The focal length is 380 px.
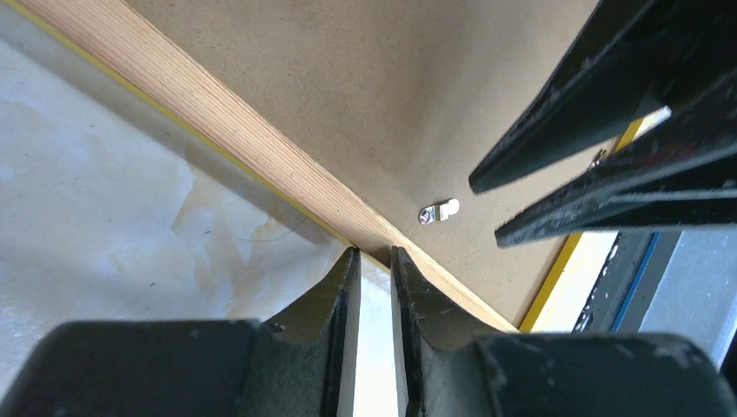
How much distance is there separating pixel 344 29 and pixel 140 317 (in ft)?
0.390

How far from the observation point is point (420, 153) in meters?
0.162

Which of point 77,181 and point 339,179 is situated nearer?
point 77,181

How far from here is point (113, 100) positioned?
10.5cm

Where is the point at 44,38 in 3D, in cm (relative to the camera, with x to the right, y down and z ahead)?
(-8.4, -4.3, 9.4)

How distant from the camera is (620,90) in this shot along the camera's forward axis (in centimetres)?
12.0

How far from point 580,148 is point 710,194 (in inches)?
1.70

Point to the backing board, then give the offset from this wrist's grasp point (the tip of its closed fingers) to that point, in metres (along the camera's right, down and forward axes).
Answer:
[348,77], offset (-0.009, -0.067, -0.013)

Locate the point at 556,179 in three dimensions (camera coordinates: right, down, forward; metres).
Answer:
(0.110, -0.018, 0.226)

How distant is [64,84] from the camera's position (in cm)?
9.8

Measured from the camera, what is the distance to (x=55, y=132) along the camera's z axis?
9.9 cm

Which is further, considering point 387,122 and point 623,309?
point 623,309

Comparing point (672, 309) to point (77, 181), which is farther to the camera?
point (672, 309)

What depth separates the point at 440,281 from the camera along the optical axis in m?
0.174

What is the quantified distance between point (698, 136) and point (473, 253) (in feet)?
0.387

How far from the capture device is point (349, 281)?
105 mm

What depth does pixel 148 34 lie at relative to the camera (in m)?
0.095

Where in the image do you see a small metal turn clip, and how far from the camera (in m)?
[439,210], 0.172 m
